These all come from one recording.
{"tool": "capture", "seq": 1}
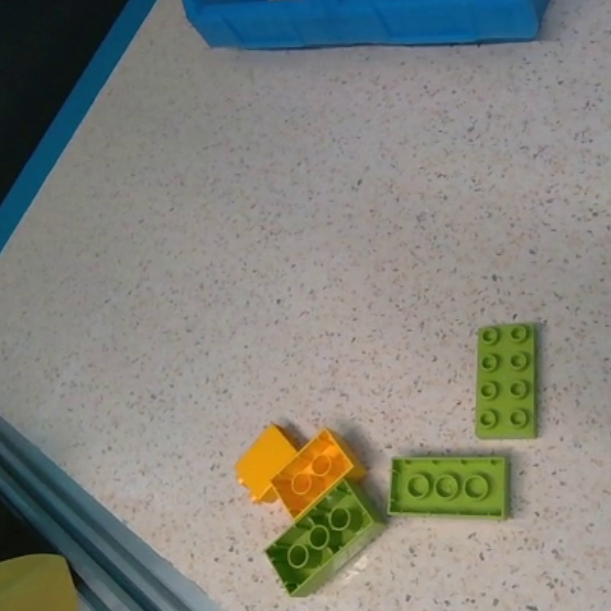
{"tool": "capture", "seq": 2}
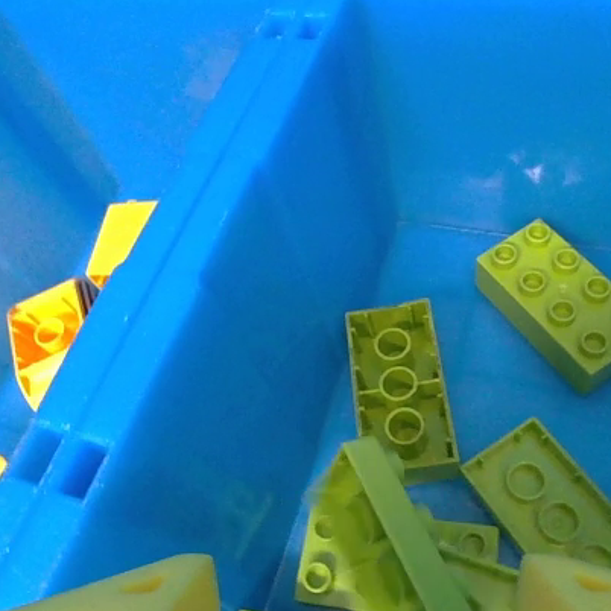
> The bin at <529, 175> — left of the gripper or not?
No
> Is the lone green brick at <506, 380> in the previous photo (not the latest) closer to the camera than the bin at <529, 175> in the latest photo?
No
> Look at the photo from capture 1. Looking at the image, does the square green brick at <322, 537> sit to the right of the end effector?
No
